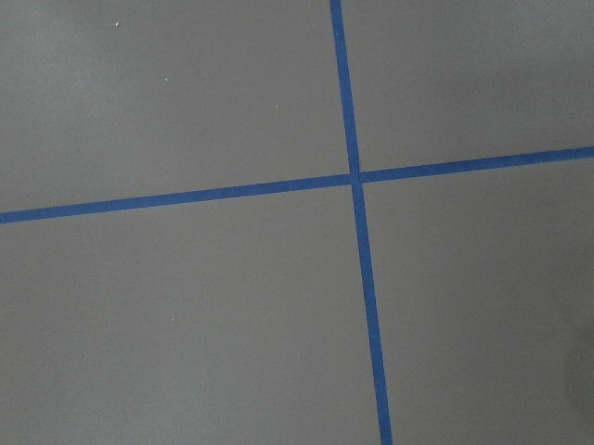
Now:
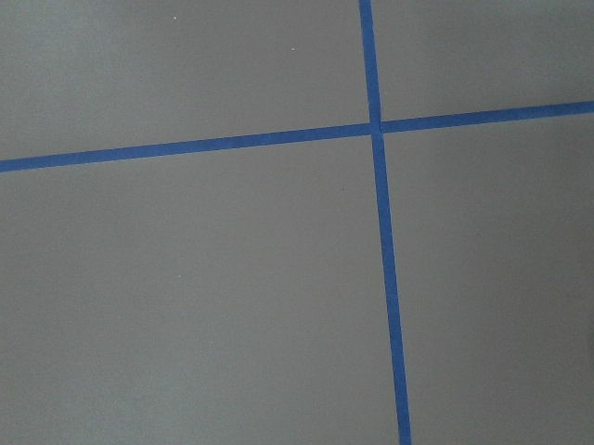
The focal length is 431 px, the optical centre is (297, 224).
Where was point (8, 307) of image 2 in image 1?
[10, 352]
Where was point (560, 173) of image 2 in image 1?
[531, 219]
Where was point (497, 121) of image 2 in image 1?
[470, 170]
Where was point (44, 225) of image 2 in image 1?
[43, 274]
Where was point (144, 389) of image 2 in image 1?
[138, 430]
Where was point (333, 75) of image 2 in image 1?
[314, 129]
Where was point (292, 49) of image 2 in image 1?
[276, 105]
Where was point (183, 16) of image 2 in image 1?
[173, 76]
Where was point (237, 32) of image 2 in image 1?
[223, 91]
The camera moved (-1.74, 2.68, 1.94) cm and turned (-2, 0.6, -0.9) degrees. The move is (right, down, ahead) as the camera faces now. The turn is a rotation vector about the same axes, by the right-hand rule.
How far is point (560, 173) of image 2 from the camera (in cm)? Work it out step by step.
Match in image 1: (531, 219)
Lens distortion: small
Without the rotation = (531, 219) rotated by (2, -0.6, 0.9) degrees = (526, 208)
Parallax in y = 208 - 173 = 35 px
Pixels from centre = 208 - 224 = -16 px
Depth = (focal length * move down - pixels from centre * move ahead) / parallax = (431 * 2.68 - (-16) * 1.94) / 35 = (1155.08 - (-31.04)) / 35 = 1186.12 / 35 = 33.9 cm
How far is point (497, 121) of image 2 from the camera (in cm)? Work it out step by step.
Match in image 1: (470, 170)
Lens distortion: small
Without the rotation = (470, 170) rotated by (2, -0.6, 0.9) degrees = (467, 158)
Parallax in y = 158 - 121 = 37 px
Pixels from centre = 158 - 224 = -66 px
Depth = (focal length * move down - pixels from centre * move ahead) / parallax = (431 * 2.68 - (-66) * 1.94) / 37 = (1155.08 - (-128.04)) / 37 = 1283.12 / 37 = 34.7 cm
